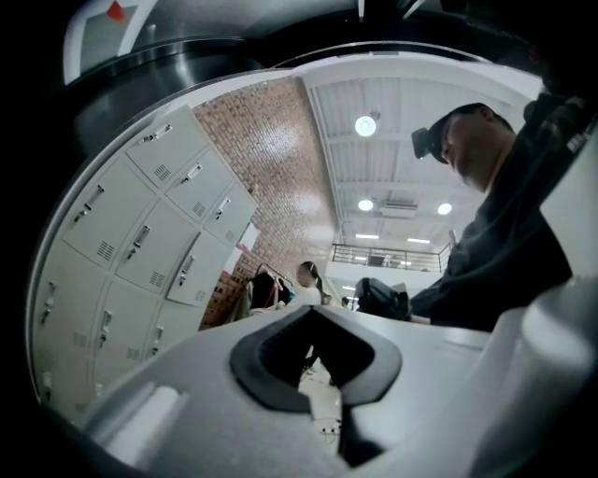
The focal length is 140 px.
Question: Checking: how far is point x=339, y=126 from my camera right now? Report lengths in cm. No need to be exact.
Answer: Around 358 cm

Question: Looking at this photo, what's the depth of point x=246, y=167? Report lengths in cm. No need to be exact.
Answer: Around 148 cm

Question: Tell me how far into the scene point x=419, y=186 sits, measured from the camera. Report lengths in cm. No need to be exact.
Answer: Around 423 cm

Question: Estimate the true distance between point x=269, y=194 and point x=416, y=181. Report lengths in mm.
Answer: Around 5480 mm

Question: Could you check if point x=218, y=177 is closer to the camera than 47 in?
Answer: Yes

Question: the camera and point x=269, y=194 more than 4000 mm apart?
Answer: No

